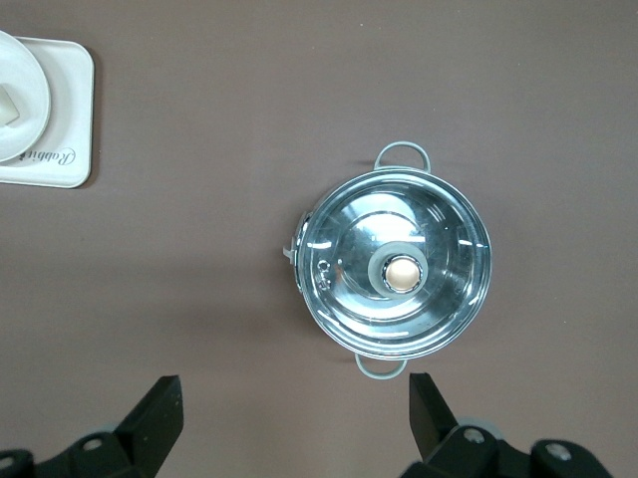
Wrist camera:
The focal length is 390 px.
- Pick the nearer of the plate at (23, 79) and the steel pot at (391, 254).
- the steel pot
